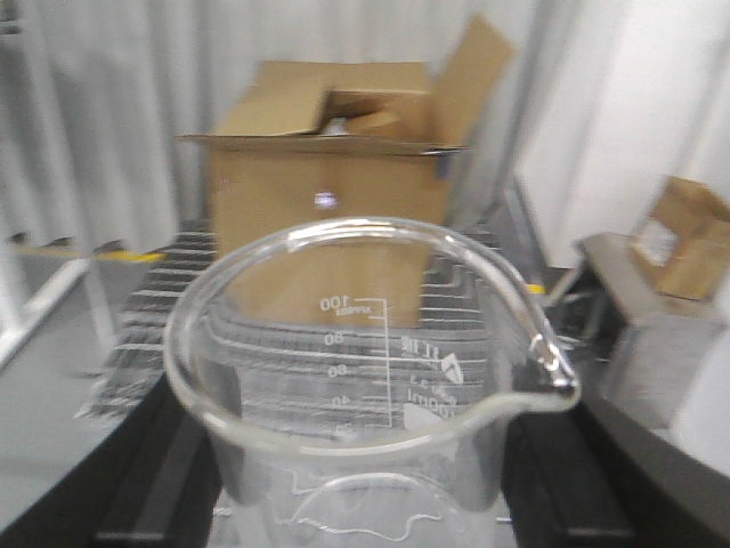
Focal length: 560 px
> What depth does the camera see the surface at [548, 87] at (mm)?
Approx. 1615 mm.
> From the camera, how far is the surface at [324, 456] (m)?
Approx. 0.081 m.
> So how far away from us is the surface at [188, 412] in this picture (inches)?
Approx. 3.5 in.
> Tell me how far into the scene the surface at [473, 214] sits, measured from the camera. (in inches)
Approx. 71.1 in.
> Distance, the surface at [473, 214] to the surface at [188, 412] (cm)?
Approx. 176.5 cm.
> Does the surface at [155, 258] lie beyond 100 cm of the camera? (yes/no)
Yes.
